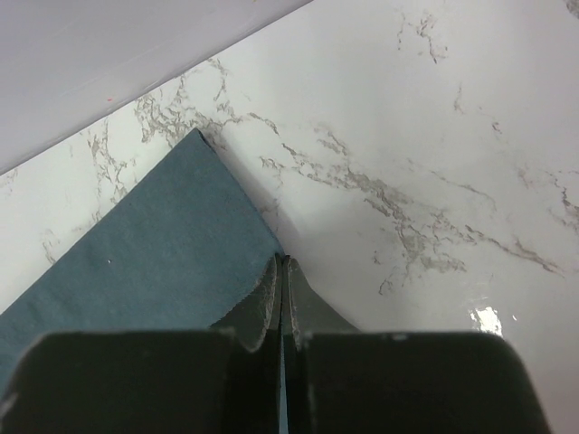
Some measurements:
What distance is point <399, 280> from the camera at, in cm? Depth: 14.0cm.
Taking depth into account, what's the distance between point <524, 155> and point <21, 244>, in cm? Close to 26.6cm.
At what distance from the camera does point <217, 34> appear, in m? About 0.161m from the camera.
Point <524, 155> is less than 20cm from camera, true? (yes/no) Yes.
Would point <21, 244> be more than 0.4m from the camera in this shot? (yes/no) No.
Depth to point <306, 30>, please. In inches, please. I'd estimate 6.0in.
